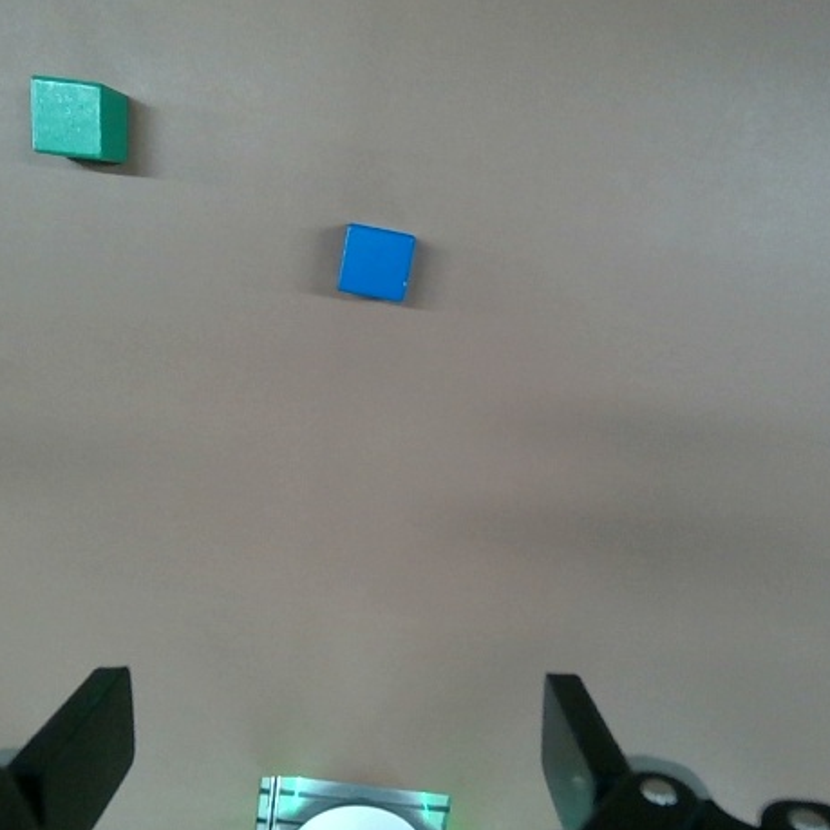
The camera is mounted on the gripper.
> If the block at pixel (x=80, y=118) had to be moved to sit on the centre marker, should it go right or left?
Right
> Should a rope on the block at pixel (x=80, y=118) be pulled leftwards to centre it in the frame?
No
